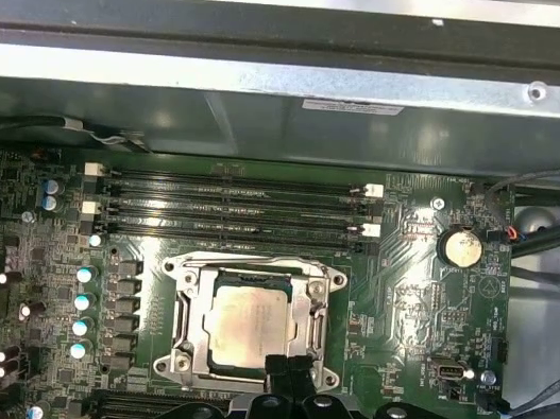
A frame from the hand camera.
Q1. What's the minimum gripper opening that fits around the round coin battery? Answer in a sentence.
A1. The round coin battery is approximately 2.4 cm in width.

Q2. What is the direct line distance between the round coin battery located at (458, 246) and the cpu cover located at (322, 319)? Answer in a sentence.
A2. A straight line from the round coin battery to the cpu cover would be 8.4 cm long.

